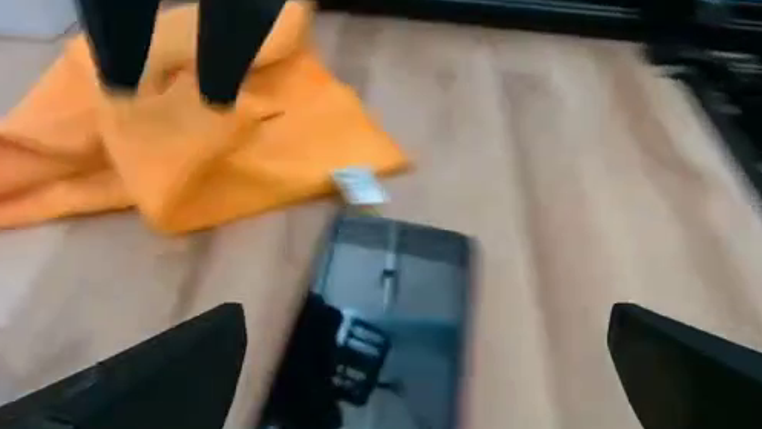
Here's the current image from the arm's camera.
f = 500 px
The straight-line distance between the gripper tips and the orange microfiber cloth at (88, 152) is 21 cm.
